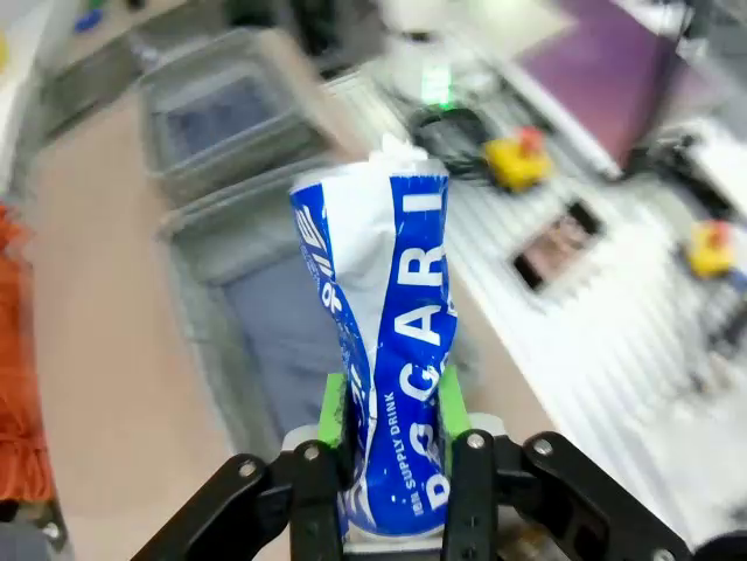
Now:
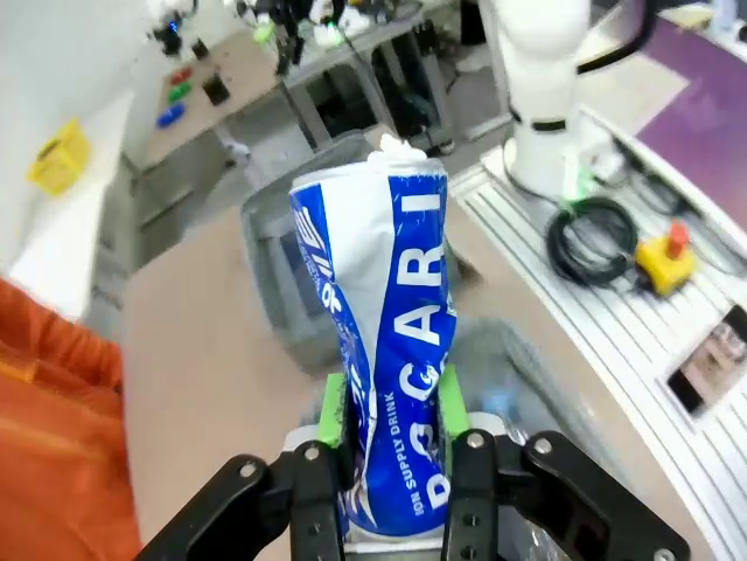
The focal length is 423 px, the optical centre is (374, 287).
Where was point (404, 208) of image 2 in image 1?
moved
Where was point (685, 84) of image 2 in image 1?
[566, 24]
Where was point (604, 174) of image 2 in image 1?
[474, 87]
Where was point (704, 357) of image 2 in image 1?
[546, 242]
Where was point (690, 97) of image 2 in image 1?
[571, 36]
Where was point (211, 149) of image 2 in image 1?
[123, 58]
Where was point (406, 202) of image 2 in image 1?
moved
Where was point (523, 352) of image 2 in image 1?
hidden
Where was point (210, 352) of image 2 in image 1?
[98, 211]
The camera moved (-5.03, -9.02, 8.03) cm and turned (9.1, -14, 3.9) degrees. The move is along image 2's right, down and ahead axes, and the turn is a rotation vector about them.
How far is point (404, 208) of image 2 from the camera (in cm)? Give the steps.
In image 1: it moved, so can't triangulate
Depth ~ 11.1 cm
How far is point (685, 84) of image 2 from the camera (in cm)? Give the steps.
In image 1: (566, 24)
Lens distortion: too large to triangulate
Depth ~ 59.9 cm
